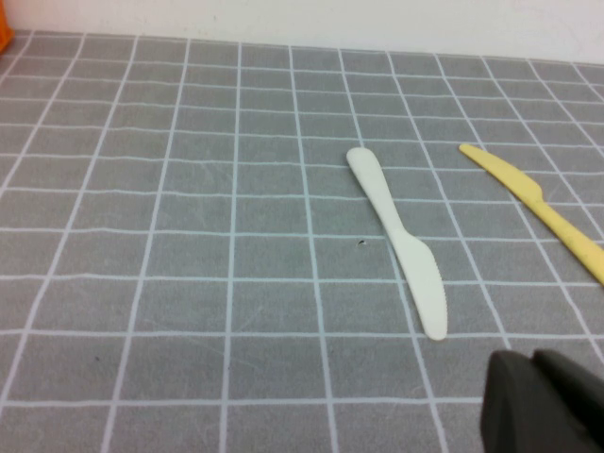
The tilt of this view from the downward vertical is 49°.
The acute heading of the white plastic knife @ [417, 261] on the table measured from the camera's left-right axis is 77°.
